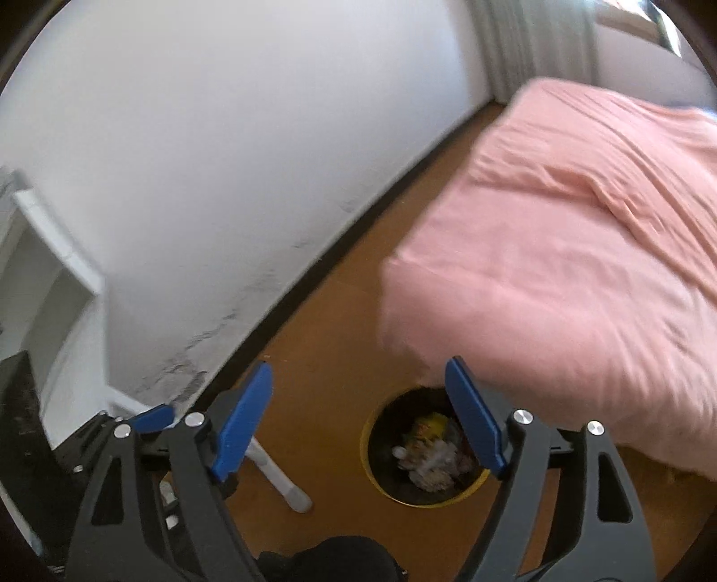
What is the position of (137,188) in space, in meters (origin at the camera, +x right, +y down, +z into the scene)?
(-0.594, -0.281, 0.508)

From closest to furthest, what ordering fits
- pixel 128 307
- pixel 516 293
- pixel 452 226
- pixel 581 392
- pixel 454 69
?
pixel 581 392 < pixel 516 293 < pixel 452 226 < pixel 128 307 < pixel 454 69

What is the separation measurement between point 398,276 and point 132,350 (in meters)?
0.828

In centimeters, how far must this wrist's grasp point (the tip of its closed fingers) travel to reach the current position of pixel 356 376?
75.1

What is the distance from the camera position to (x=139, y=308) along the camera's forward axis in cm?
62.3

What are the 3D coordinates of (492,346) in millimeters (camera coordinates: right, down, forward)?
(170, 68, 323)

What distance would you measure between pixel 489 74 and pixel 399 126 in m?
1.580

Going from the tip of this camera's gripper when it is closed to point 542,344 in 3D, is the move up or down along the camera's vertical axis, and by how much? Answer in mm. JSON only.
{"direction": "down", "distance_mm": 28}

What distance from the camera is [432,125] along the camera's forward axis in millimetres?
1388

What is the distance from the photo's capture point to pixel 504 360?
30.7cm

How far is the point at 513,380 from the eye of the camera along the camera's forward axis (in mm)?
301

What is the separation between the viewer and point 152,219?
579 millimetres

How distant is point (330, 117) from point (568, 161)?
83.7 cm

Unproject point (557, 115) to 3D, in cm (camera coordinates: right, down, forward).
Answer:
(77.3, -70.2, 69.2)

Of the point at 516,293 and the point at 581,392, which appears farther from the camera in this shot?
the point at 516,293

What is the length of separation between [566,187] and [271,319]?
1.046 meters

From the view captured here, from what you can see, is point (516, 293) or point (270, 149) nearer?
point (516, 293)

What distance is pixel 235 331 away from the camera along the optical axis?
0.933 metres

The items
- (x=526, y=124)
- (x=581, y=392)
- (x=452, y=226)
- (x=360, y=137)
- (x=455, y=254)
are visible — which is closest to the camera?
(x=581, y=392)

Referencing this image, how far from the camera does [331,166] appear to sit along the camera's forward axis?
3.292ft

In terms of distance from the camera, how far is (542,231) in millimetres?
417

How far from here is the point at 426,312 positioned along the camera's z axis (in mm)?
397

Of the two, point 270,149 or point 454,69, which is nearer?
point 270,149

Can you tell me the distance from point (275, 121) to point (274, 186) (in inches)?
9.08

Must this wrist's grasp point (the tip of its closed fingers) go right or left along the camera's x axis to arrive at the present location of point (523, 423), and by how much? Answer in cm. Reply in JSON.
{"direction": "right", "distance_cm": 4.8}

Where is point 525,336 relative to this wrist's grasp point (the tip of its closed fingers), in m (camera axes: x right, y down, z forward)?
(0.211, 0.018, 0.177)

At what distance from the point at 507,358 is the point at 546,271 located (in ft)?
0.573
